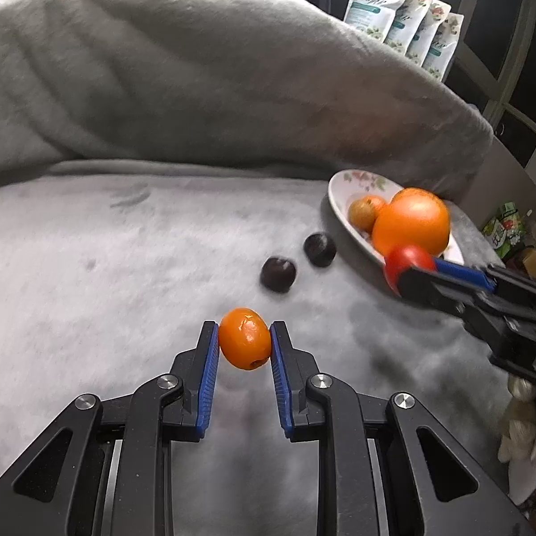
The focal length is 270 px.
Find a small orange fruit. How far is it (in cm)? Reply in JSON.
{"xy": [243, 333], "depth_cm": 11.0}
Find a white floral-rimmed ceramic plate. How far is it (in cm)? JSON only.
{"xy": [347, 184], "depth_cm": 28.2}
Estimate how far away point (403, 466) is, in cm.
4.4
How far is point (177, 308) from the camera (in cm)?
16.5
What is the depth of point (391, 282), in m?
0.146
